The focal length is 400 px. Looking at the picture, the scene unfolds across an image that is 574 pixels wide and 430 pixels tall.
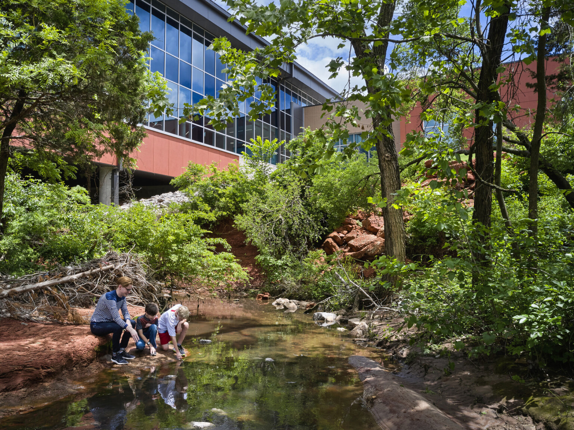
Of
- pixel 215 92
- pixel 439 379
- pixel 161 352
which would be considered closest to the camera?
pixel 439 379

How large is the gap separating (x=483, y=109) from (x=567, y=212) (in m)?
3.38

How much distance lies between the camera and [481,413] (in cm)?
409

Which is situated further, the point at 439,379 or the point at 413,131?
the point at 439,379

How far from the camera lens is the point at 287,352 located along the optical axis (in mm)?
7281

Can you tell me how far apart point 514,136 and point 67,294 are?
10.9 meters

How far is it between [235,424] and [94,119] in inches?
301

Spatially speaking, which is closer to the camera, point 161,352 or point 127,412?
point 127,412

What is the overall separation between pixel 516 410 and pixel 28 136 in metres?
9.43

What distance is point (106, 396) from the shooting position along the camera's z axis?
15.7 ft

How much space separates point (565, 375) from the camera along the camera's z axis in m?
4.20

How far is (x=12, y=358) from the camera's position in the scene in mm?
5059

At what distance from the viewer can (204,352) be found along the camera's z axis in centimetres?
714

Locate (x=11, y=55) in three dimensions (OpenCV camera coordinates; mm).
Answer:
(-4981, -2887, 7164)

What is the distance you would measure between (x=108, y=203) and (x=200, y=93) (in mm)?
10345

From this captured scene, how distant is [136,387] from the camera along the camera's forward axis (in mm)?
5121

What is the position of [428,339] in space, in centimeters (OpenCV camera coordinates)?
(202, 177, 564)

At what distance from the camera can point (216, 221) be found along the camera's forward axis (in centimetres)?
2130

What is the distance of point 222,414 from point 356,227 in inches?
527

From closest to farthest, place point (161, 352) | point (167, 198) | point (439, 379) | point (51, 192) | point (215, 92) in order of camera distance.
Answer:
1. point (439, 379)
2. point (161, 352)
3. point (51, 192)
4. point (167, 198)
5. point (215, 92)

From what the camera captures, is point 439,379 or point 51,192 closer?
point 439,379

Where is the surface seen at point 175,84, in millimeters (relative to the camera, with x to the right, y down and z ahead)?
(-6714, -7884, 23859)

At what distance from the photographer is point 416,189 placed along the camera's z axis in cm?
621
